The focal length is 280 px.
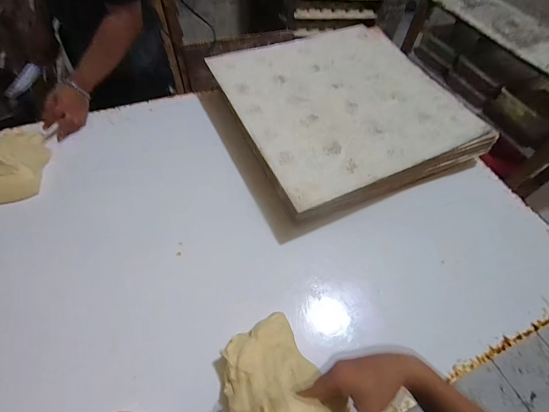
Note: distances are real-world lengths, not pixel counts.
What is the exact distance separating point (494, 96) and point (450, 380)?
1351 mm

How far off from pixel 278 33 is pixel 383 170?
1267 millimetres

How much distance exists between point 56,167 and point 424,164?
0.944 m

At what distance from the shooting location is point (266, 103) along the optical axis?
73.9cm

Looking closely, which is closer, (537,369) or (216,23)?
(537,369)

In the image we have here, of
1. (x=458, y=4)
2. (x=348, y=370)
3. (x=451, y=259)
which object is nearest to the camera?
(x=348, y=370)

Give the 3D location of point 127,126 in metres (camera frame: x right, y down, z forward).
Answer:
(-0.447, -0.241, 0.860)

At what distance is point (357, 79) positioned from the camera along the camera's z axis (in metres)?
0.826

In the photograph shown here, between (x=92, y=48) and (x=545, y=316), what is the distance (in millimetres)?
1237

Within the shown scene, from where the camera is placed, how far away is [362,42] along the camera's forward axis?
91.6 centimetres

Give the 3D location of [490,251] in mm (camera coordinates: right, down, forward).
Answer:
(528, 110, 685)

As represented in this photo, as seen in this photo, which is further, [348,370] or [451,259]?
[451,259]

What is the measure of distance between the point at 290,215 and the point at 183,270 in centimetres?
44.0

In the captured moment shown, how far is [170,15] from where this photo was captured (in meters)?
1.367

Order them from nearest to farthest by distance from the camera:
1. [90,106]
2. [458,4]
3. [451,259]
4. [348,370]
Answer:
1. [348,370]
2. [451,259]
3. [90,106]
4. [458,4]

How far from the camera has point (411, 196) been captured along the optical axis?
72.1 centimetres

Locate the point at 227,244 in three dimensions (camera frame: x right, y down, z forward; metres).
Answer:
(-0.156, 0.127, 0.935)

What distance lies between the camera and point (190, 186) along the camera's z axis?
0.921 m

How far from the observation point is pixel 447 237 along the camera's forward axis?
0.703 m

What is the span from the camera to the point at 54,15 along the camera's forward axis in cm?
88.4

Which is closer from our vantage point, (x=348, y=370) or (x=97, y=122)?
(x=348, y=370)

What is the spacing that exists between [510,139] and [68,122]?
1757 millimetres

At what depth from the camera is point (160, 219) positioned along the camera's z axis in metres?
0.893
